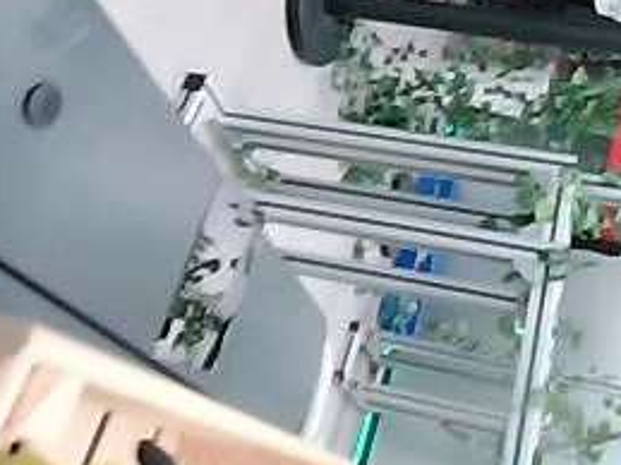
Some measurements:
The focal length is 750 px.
Which is closest to the camera between the surface at (267, 168) and the surface at (56, 365)?
=> surface at (56, 365)
Please report the distance between the lens and the surface at (240, 164). I need it in meters. Just the number.
=> 1.640
Tell me the distance between the camera and the surface at (535, 240). I need it in meters. Just the number.
=> 1.229
What's the distance from my viewpoint to the surface at (224, 415), in meters? Just the number.
=> 0.370
From where this photo was taken, how far away is the surface at (200, 303), in meters? Just the number.
=> 0.688
What depth would a depth sensor at the camera report for the surface at (255, 245), in meters? Just the number.
=> 0.778
